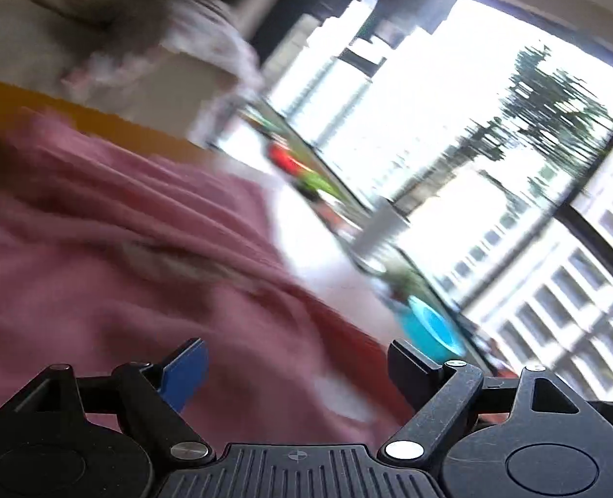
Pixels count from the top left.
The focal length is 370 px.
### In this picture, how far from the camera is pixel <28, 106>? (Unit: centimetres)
28.3

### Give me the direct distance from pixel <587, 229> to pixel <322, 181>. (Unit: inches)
76.6

